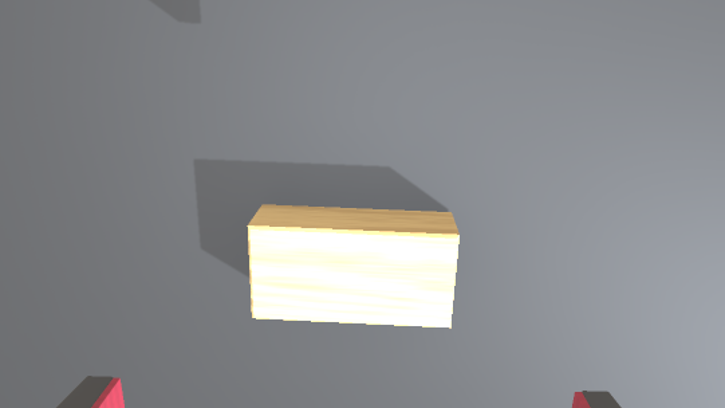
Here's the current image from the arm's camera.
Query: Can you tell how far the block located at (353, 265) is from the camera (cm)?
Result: 19.2 cm
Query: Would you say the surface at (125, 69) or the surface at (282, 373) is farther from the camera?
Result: the surface at (282, 373)
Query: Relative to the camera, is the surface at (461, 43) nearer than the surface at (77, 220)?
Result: yes
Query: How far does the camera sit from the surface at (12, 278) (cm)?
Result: 23.2 cm
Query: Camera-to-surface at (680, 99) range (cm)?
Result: 19.2 cm
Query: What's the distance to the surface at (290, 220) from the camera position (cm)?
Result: 19.6 cm
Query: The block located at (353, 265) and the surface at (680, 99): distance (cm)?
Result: 14.1 cm
